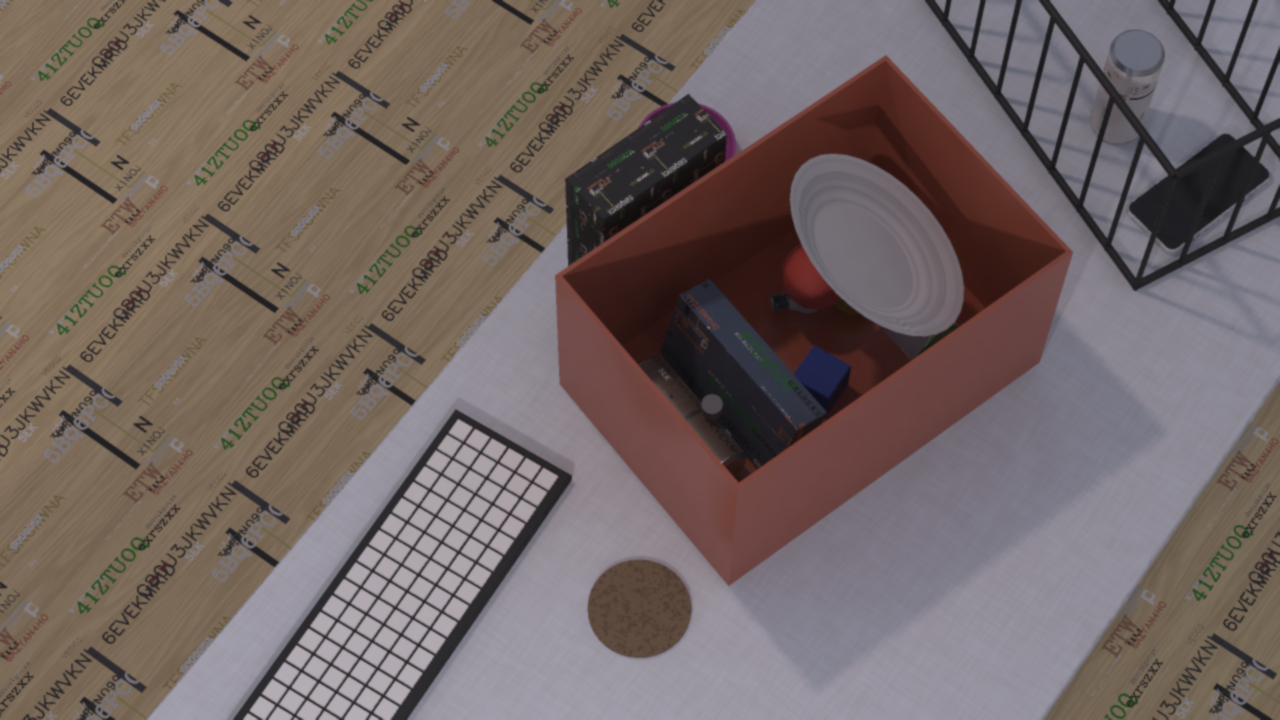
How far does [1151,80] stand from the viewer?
2690mm

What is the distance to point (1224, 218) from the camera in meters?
2.756

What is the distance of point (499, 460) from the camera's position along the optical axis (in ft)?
8.591

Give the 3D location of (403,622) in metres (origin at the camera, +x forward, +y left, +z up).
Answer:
(2.543, 0.215, -0.238)

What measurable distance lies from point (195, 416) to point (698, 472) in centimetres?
105.4

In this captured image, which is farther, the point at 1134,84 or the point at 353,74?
the point at 353,74

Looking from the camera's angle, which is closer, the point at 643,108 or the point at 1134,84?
the point at 1134,84

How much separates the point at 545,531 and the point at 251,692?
30.7 centimetres

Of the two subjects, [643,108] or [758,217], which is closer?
[758,217]

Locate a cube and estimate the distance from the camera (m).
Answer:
(823, 377), 2.626 m

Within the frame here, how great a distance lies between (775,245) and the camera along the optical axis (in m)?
2.736

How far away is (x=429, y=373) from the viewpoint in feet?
11.019

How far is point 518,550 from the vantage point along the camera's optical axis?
8.461 feet

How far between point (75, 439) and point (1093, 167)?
130.3 centimetres

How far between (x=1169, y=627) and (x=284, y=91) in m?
1.278

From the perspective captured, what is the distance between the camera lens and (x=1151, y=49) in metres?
2.685

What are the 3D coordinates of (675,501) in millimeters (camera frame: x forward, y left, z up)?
(2565, -33, -130)

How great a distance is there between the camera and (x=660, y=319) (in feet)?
8.853

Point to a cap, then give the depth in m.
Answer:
(712, 407), 2.583 m
